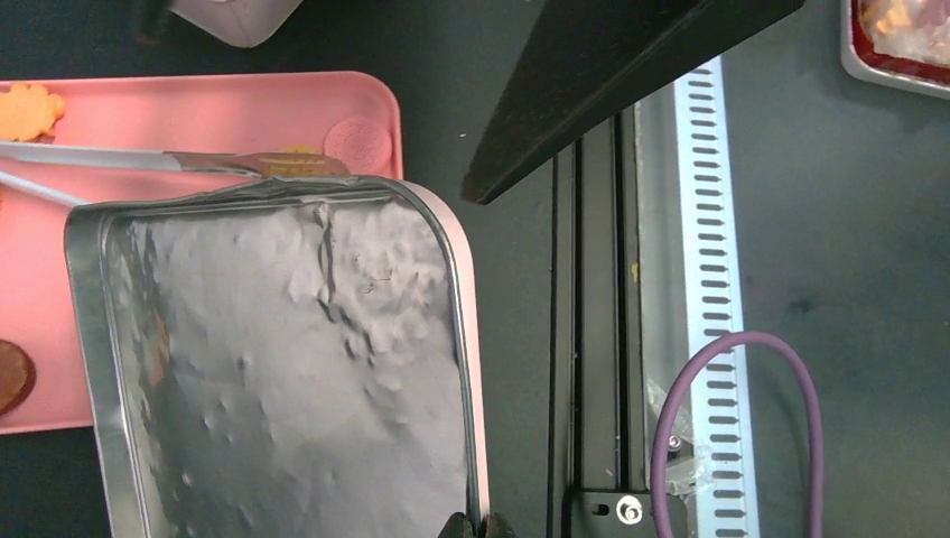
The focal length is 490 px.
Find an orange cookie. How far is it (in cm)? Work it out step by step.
Pixel: (30, 107)
Endpoints: (32, 84), (32, 139)
Apparent size = 139 - 84 = 55 px
True size ~ 3.7 cm
Depth = focal length * true size / apparent size = 490 * 3.7 / 55 = 33.0 cm
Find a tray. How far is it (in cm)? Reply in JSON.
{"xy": [222, 112], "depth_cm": 32.9}
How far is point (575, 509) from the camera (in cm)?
28.4
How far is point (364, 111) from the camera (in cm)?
33.5
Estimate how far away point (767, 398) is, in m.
0.314
